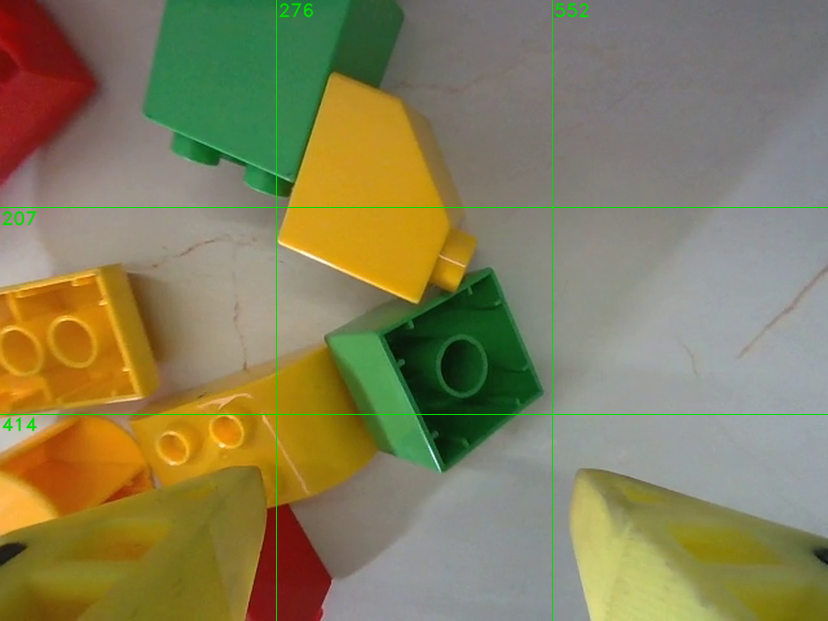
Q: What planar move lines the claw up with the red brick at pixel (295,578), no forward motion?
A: 1.3 in left, then 2.1 in down
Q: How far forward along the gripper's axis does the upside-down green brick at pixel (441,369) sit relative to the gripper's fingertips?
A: approximately 1.1 in
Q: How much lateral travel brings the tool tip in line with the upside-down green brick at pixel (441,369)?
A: 0.2 in right
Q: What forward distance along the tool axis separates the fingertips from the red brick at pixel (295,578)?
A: approximately 0.8 in
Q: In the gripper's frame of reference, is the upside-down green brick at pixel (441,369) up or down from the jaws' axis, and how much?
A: 0.4 in up
